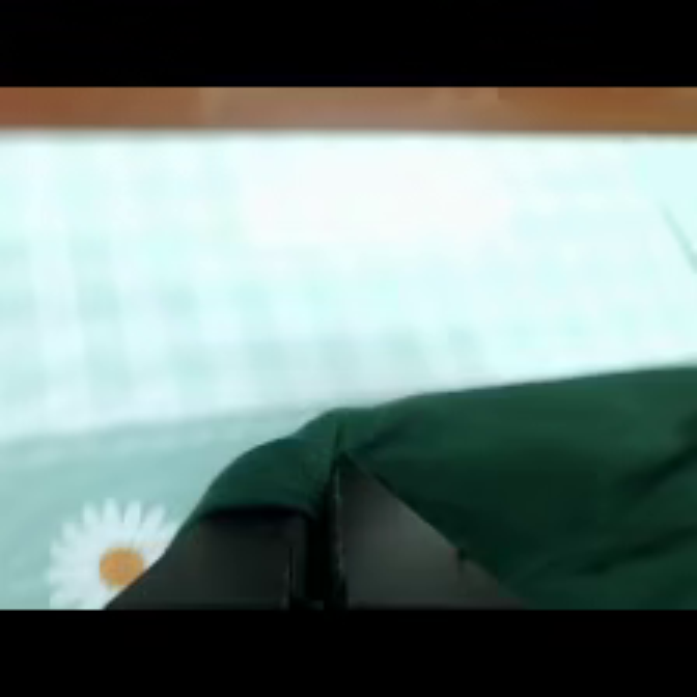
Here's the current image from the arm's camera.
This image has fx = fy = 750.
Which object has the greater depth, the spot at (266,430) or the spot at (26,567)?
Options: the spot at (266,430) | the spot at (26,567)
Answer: the spot at (266,430)
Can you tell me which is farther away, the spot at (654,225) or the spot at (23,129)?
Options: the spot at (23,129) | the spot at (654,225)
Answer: the spot at (654,225)
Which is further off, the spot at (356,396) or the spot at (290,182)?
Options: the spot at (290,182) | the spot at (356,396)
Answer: the spot at (290,182)
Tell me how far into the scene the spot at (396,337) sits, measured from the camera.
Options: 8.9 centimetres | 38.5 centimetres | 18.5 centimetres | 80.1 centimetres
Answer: 80.1 centimetres
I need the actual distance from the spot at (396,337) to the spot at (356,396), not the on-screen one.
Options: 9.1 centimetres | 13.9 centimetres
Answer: 9.1 centimetres
